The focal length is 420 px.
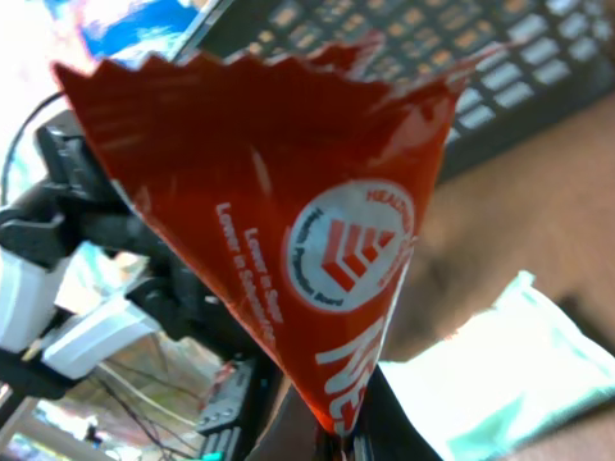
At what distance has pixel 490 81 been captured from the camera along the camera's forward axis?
1.124ft

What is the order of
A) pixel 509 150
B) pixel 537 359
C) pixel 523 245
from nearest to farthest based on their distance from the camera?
pixel 537 359 < pixel 523 245 < pixel 509 150

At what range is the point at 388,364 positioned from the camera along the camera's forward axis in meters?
0.28

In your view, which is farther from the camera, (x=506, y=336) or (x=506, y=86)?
(x=506, y=86)

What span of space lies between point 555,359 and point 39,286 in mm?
445

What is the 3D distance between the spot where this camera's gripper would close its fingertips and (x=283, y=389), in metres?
0.33

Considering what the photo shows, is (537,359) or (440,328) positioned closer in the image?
(537,359)

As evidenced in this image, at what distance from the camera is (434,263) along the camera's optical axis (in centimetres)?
36.1

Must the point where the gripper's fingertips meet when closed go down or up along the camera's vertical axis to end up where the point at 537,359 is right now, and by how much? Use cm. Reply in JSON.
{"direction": "down", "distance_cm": 3.1}

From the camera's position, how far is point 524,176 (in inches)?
13.68

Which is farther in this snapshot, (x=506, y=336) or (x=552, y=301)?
(x=552, y=301)

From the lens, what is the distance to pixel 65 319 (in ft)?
1.60

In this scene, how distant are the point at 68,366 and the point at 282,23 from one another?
1.448ft

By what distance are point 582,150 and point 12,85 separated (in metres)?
1.15

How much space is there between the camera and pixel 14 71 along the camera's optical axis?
95.6 cm

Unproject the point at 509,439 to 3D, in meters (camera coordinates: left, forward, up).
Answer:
(-0.108, 0.215, -0.112)

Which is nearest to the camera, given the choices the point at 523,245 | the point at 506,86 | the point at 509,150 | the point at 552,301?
the point at 552,301

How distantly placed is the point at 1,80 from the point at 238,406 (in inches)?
39.53

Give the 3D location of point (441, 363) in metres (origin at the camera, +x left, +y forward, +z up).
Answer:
(-0.078, 0.238, -0.077)

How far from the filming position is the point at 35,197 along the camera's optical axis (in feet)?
1.19

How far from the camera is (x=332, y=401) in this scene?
0.07 m

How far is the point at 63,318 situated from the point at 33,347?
0.05 meters

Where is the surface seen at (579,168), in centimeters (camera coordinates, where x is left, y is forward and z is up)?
(-20.9, 30.6, 4.8)

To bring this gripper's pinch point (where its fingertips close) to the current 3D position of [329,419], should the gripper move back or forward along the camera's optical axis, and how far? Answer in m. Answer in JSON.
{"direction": "back", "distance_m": 0.030}

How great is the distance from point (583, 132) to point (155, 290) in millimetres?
396

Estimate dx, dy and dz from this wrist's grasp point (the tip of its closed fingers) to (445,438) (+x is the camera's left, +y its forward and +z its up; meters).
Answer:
(-0.069, 0.124, -0.077)

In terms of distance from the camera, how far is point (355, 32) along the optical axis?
0.34 meters
